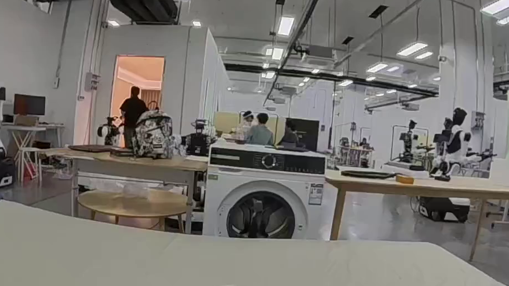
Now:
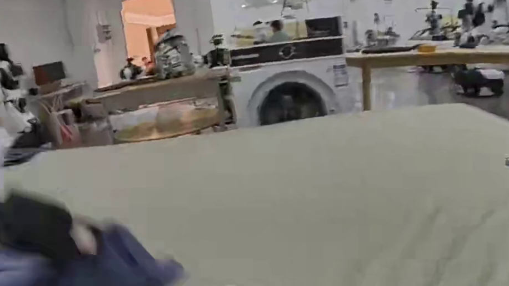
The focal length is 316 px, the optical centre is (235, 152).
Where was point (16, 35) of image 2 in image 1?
[9, 56]
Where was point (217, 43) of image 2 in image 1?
[199, 128]
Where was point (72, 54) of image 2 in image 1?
[56, 93]
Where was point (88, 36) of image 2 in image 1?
[76, 81]
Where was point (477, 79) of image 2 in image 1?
[444, 205]
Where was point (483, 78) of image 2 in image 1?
[450, 204]
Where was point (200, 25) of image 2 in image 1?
[186, 102]
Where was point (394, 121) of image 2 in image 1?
[366, 258]
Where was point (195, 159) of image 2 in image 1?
[162, 265]
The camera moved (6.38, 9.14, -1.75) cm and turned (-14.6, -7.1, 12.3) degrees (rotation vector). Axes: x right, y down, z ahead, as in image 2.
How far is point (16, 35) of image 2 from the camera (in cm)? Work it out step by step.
Same point in image 1: (9, 56)
Lens distortion: too large to triangulate
Depth by eye ~ 447.3 cm
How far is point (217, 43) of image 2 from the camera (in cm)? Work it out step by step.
Same point in image 1: (199, 128)
Lens distortion: small
Corrected for the turn = (199, 128) rotated by (14.6, 7.1, -12.3) degrees = (224, 49)
Shift in x = 224 - 217 = 7 px, too small to triangulate
Depth by eye ~ 285.9 cm
